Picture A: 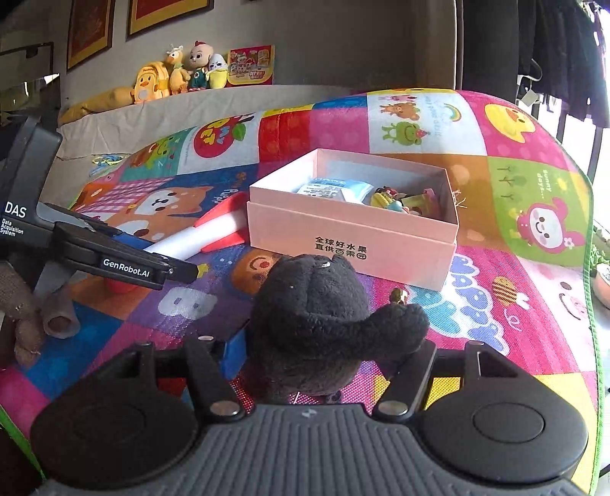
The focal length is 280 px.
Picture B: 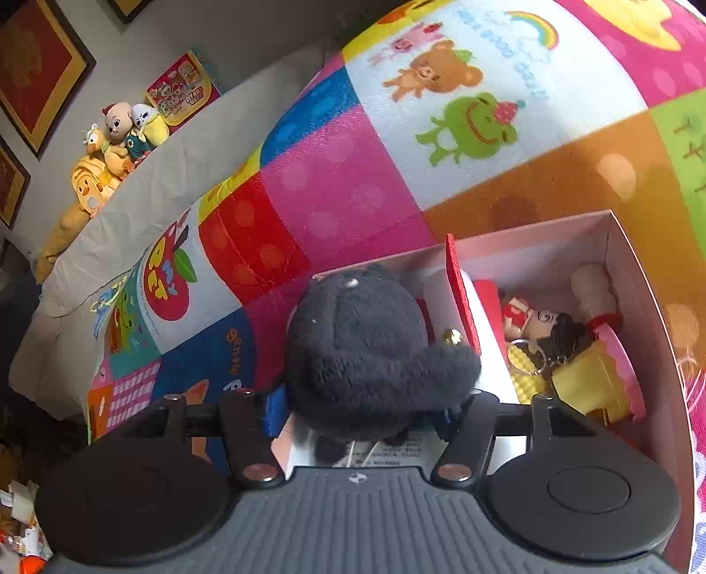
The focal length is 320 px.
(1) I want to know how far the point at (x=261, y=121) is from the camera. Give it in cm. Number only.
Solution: 72.1
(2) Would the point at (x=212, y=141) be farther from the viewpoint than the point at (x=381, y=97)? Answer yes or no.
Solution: Yes.
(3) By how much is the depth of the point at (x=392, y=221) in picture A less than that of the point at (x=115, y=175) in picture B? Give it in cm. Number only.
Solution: 80.5
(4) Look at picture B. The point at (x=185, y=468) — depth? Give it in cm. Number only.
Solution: 5.3
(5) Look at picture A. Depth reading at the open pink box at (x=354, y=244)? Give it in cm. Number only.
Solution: 25.2
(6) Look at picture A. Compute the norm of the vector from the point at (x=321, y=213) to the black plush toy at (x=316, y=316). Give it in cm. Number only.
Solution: 16.1
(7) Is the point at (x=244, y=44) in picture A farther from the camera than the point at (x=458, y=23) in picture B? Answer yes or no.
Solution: Yes.
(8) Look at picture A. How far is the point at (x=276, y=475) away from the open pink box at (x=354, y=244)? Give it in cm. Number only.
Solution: 22.4
